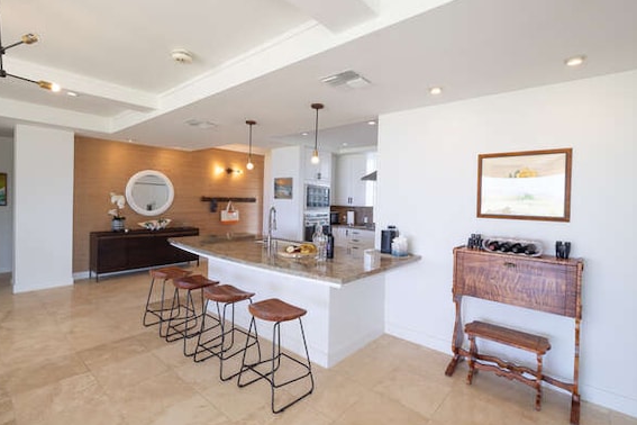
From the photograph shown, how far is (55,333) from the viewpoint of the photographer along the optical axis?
3.38 m

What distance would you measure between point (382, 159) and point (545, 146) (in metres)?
1.53

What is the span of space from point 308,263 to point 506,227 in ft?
5.91

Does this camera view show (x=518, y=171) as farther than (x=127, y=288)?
No

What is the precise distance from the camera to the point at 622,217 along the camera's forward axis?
2324mm

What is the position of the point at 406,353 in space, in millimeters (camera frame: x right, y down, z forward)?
(863, 1385, 3129)

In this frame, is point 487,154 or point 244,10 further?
point 487,154

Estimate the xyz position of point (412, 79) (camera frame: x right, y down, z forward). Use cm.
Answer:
(76, -108, 249)

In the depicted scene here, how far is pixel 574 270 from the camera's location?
224 cm

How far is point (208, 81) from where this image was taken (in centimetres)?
304

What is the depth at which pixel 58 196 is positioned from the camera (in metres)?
4.95

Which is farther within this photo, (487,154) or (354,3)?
(487,154)

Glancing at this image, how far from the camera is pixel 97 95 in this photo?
11.1 feet

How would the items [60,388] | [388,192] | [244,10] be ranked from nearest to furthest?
[244,10] → [60,388] → [388,192]

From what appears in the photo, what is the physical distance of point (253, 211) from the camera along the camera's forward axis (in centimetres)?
800

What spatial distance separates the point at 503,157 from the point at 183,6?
281 cm

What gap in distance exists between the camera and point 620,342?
7.75ft

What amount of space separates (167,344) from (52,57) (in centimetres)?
295

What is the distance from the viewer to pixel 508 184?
9.13 feet

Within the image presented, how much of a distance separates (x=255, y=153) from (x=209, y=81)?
482cm

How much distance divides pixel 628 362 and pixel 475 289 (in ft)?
3.61

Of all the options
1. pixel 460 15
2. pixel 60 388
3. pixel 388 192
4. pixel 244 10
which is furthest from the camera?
pixel 388 192

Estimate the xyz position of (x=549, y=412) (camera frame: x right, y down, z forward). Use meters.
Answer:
(1.68, 1.45, 2.33)
